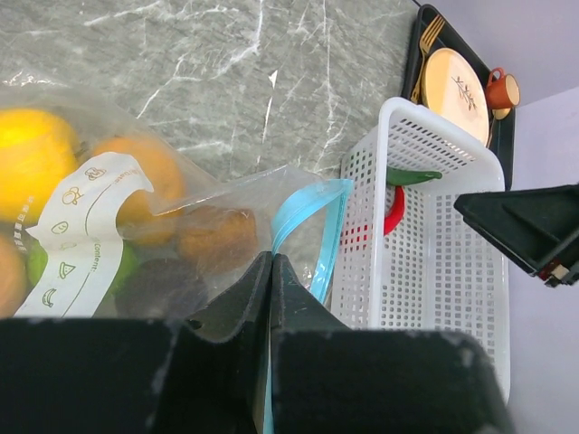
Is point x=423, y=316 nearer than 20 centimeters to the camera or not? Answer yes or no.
No.
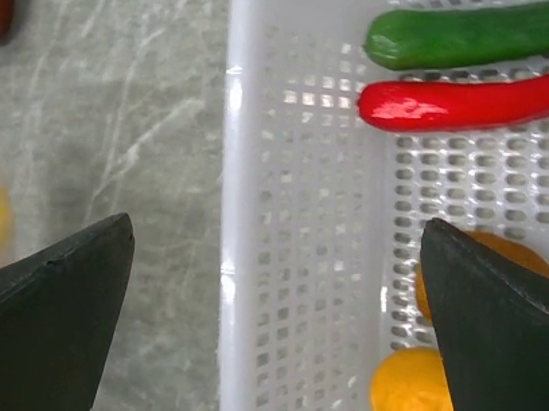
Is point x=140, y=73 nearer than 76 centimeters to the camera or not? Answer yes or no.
Yes.
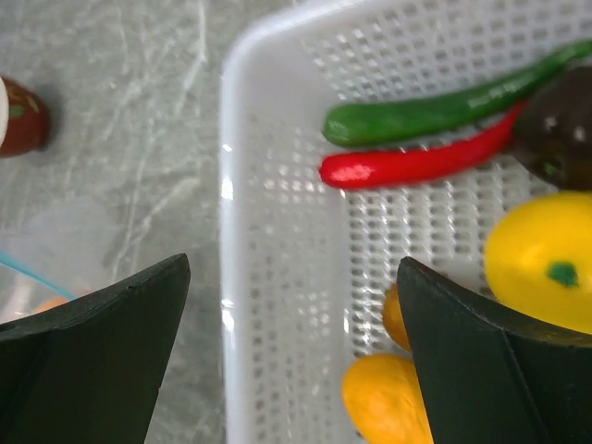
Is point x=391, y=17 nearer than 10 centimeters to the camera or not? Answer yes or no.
No.
